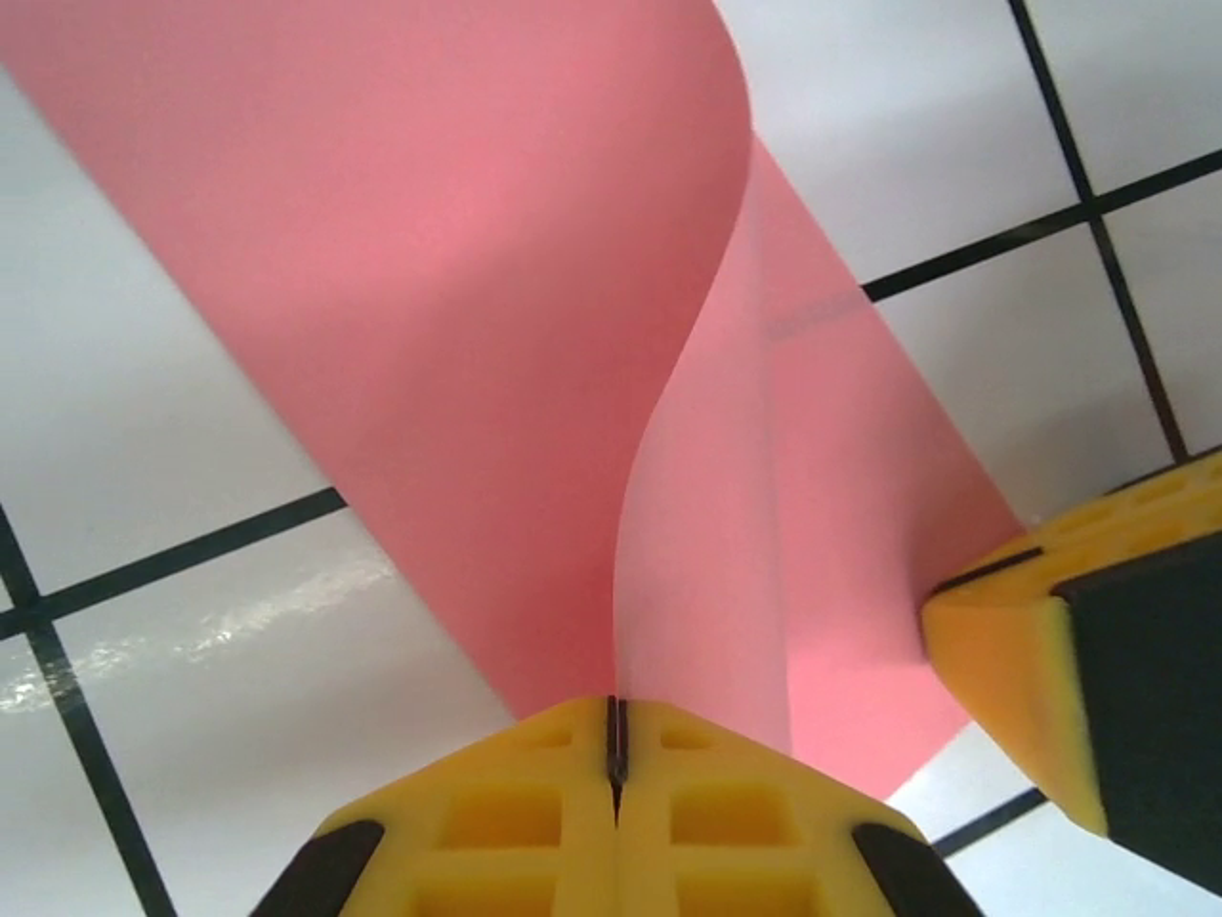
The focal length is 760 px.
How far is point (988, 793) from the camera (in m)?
0.140
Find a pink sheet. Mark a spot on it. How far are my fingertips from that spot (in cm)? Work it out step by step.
Where the fingertips would meet: at (618, 738), depth ≈ 9.4 cm
Pink sheet: at (493, 239), depth ≈ 12.6 cm
Ahead = object depth − fingertip depth = 12.6 − 9.4 = 3.2 cm
Right of the fingertips ≈ -2.0 cm
Down from the fingertips ≈ -7.1 cm
Straight-line distance = √(ahead² + right² + down²) = √(3.2² + (-2.0)² + (-7.1)²) = 8.0 cm
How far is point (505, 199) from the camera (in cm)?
12.7
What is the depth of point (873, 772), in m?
0.136
